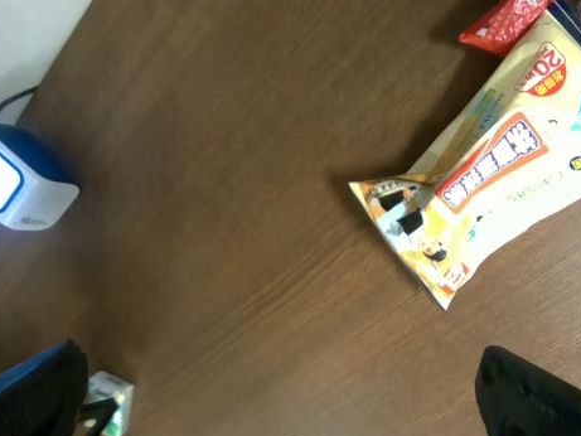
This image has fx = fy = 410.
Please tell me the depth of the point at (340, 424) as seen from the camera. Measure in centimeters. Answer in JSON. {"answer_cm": 43.6}
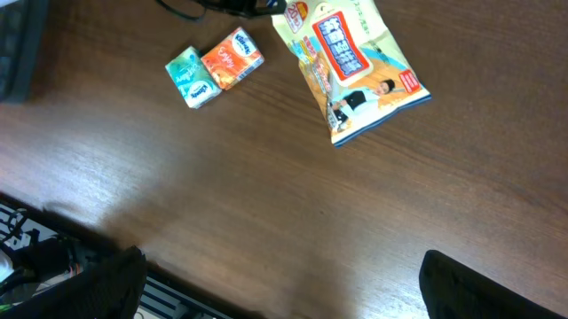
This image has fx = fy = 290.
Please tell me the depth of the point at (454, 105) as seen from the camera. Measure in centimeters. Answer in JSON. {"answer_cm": 38.0}
